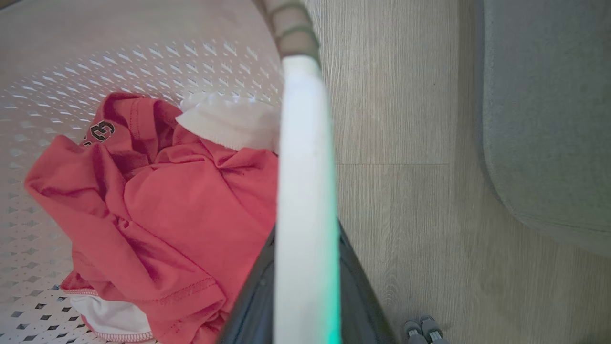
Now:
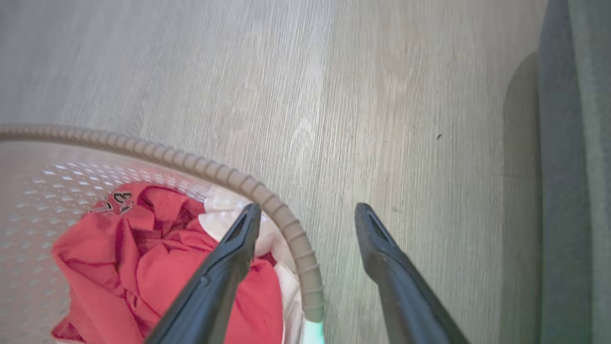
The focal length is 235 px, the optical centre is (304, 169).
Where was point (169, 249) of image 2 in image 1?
moved
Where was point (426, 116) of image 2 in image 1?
out of view
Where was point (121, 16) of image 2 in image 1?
out of view
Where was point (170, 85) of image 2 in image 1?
out of view
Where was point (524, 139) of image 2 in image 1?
out of view
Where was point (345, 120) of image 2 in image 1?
out of view
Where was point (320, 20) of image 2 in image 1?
out of view
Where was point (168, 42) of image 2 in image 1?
out of view
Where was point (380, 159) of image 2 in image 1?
out of view
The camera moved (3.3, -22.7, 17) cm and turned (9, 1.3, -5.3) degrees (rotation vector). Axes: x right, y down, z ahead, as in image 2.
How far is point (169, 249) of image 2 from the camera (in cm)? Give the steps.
Same point in image 1: it moved, so can't triangulate
Depth ≈ 20.6 cm
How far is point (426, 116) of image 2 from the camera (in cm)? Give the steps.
Same point in image 1: out of view, so can't triangulate
Depth ≈ 24.8 cm
